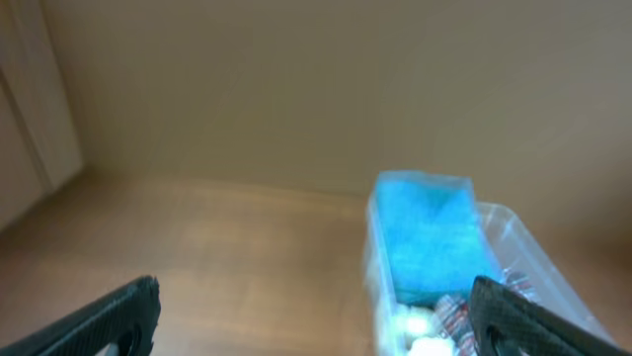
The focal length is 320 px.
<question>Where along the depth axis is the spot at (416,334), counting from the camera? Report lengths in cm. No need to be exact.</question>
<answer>44</answer>
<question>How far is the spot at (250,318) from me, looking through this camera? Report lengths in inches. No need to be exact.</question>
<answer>20</answer>
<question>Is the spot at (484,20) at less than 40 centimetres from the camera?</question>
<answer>Nope</answer>
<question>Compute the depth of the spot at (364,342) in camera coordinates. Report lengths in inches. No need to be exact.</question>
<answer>19</answer>
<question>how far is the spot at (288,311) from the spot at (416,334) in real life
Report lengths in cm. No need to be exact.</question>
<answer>20</answer>
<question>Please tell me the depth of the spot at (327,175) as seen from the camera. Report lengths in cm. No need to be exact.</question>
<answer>76</answer>
